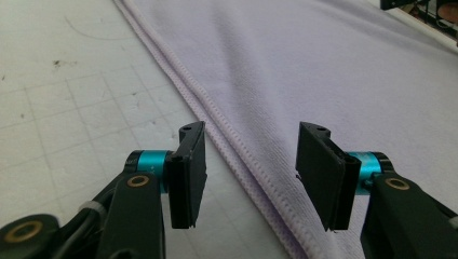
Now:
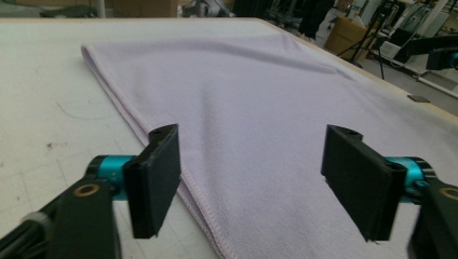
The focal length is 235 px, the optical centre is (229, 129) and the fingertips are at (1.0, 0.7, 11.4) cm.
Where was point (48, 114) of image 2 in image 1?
[55, 29]
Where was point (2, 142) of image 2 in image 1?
[3, 54]
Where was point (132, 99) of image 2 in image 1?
[150, 20]
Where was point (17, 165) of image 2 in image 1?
[21, 80]
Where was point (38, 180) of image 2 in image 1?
[44, 99]
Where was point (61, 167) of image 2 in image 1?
[70, 88]
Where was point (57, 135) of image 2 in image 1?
[66, 53]
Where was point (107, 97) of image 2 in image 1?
[122, 17]
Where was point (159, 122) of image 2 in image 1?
[182, 46]
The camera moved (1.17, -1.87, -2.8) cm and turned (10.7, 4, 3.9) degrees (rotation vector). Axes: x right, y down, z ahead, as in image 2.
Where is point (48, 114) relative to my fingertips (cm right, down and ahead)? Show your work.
Match in image 1: (55, 29)
Lens distortion: small
Without the rotation = (55, 29) rotated by (-10.7, -4, -3.9) degrees = (34, 86)
Shift in y = 86 - 114 = -28 px
Pixels from centre = 86 - 129 = -43 px
Depth = (focal length × move down - pixels from centre × move ahead) / shift = (235 × (-1.87) - (-43) × (-2.8)) / (-28) = (-439.45 - 120.4) / (-28) = -559.85 / (-28) = 20.0 cm
Right of the camera ≈ -15.6 cm
Down from the camera ≈ -1.3 cm
Offset = (right, down, depth) - fingertips = (-15.6, -1.3, 20.0) - (1.0, 0.7, 11.4) = (-16.6, -2.0, 8.6) cm
Between the fingers? no
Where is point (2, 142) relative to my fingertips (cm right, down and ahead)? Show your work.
Match in image 1: (3, 54)
Lens distortion: small
Without the rotation = (3, 54) rotated by (-10.7, -4, -3.9) degrees = (-25, 113)
Shift in y = 113 - 142 = -29 px
Pixels from centre = 113 - 129 = -16 px
Depth = (focal length × move down - pixels from centre × move ahead) / shift = (235 × (-1.87) - (-16) × (-2.8)) / (-29) = (-439.45 - 44.8) / (-29) = -484.25 / (-29) = 16.7 cm
Right of the camera = (x - centre x) × depth / focal length = (2 - 229) × 16.7 / 235 = -16.1 cm
Down from the camera = (y - centre y) × depth / focal length = (142 - 129) × 16.7 / 235 = 0.9 cm
Offset = (right, down, depth) - fingertips = (-16.1, 0.9, 16.7) - (1.0, 0.7, 11.4) = (-17.1, 0.2, 5.3) cm
Between the fingers? no
